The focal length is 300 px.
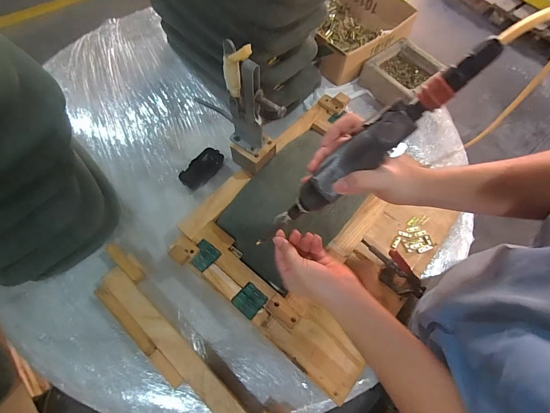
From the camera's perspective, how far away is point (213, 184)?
27.05 inches

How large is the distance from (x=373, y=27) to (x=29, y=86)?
0.910m

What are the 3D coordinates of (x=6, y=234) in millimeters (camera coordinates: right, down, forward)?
(-391, 41, 438)

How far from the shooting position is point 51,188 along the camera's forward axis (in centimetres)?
45.6

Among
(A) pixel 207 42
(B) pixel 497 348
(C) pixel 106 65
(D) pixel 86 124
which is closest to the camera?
(B) pixel 497 348

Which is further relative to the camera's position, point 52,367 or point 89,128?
point 89,128

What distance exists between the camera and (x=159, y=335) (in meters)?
0.509

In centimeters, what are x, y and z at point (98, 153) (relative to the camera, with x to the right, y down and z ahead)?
(-41.3, -12.4, 70.5)

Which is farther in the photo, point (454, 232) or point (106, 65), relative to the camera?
point (106, 65)

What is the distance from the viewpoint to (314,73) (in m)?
0.769

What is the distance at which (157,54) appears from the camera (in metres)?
0.860

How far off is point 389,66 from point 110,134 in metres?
0.759

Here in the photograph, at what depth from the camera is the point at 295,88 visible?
2.365ft

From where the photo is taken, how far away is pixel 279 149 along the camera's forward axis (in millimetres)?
669

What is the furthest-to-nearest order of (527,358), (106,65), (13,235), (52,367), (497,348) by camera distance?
(106,65), (52,367), (13,235), (497,348), (527,358)

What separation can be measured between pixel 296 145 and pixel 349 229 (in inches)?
8.51

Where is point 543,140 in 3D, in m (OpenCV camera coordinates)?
(1.721, -0.423, 1.926)

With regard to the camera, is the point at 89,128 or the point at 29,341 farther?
the point at 89,128

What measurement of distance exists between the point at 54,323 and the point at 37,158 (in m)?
0.320

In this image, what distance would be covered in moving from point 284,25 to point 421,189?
16.17 inches

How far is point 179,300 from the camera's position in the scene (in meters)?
0.584

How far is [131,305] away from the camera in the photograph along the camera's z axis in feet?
1.761

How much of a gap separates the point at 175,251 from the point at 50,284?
0.263 metres
